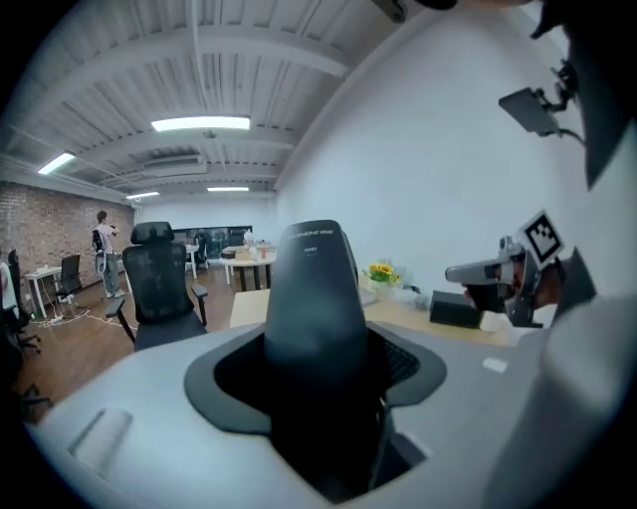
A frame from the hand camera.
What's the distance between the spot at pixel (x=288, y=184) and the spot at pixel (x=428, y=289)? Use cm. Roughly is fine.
356cm
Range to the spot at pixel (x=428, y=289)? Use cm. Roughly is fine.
75cm
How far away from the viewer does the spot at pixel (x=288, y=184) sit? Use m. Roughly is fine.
3.43m
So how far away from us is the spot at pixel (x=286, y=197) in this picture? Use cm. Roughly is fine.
363cm
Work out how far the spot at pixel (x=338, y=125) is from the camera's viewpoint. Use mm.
1382mm
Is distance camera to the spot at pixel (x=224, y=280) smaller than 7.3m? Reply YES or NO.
YES
